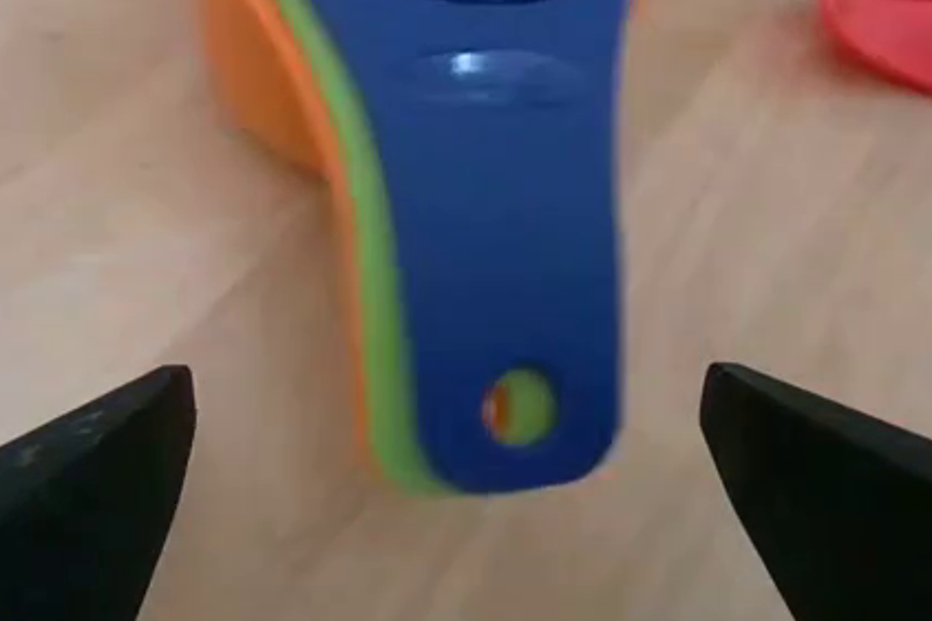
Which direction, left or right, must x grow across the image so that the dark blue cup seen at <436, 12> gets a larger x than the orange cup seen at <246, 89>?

right

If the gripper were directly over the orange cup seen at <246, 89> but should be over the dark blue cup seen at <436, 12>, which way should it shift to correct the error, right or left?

right

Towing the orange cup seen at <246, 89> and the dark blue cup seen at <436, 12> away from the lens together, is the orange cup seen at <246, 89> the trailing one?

no

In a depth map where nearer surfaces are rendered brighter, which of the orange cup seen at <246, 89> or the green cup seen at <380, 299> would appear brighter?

the green cup

